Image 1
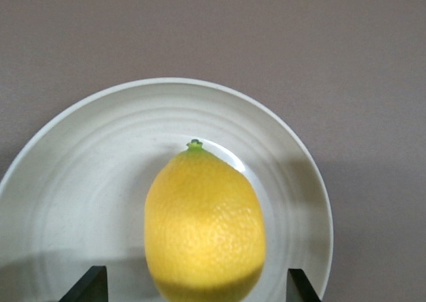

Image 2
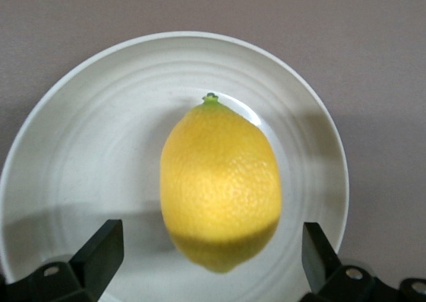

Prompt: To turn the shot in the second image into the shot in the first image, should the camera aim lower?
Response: No.

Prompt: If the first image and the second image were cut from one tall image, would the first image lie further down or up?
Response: Up.

